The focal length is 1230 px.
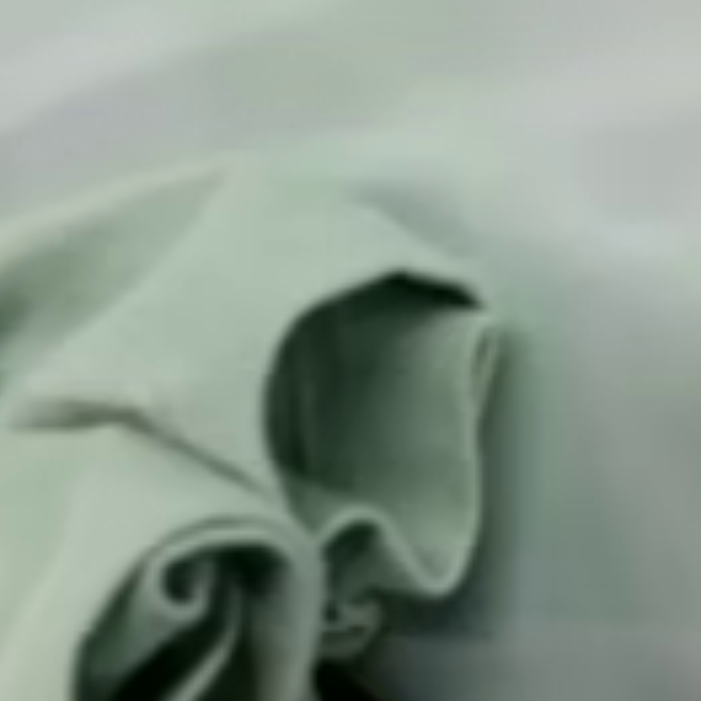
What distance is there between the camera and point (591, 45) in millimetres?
130

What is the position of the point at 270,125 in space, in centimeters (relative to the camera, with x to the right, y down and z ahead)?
(-1.0, -2.8, 15.4)

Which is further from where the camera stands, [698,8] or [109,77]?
[109,77]

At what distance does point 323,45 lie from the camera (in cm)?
14.7

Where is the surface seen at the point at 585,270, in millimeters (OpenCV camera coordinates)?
(25, -9, 137)

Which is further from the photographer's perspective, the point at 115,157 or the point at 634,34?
the point at 115,157

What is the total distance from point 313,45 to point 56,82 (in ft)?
0.144

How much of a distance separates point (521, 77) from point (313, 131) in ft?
0.092

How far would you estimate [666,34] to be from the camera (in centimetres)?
12.5

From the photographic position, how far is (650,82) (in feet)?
0.418

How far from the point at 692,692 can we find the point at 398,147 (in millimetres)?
72

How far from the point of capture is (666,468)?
139 millimetres

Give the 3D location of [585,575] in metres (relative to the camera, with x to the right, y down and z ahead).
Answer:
(0.028, 0.027, 0.147)

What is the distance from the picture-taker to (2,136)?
181mm

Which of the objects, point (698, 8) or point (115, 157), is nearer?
point (698, 8)

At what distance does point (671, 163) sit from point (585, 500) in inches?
1.57

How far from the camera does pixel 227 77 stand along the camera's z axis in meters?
0.156

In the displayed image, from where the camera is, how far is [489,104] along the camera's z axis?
0.138 metres

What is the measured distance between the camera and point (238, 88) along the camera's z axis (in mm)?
155

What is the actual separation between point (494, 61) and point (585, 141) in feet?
0.043
